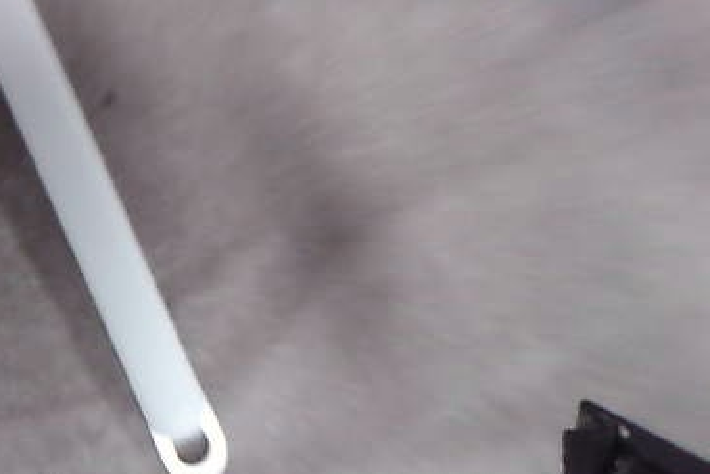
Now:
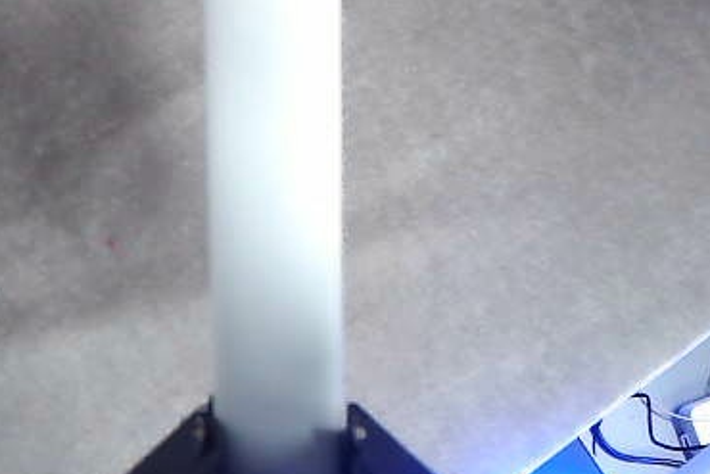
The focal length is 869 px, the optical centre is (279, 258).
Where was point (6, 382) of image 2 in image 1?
out of view
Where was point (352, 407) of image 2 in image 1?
on the gripper
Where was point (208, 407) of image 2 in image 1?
on the gripper
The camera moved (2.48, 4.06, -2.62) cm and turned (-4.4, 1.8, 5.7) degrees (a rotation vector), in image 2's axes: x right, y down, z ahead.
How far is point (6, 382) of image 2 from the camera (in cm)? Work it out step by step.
Same point in image 1: out of view, so can't triangulate
Depth ~ 27.5 cm
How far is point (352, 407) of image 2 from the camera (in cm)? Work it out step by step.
Same point in image 1: it moves with the camera, so can't triangulate
Depth ~ 13.1 cm
